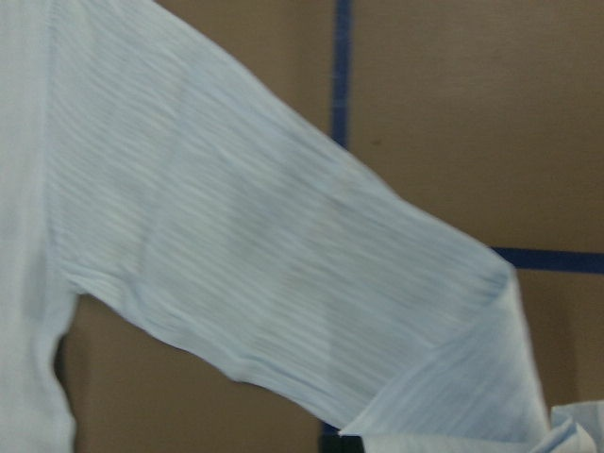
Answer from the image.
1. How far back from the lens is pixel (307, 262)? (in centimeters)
24.1 cm
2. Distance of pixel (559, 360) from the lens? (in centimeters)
21.0 cm
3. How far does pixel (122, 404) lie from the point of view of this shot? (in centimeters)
26.7 cm
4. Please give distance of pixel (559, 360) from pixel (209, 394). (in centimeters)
18.6 cm
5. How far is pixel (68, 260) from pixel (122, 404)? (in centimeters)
9.6 cm
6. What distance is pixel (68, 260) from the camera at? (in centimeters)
27.9 cm
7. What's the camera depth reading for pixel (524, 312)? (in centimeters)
21.4 cm
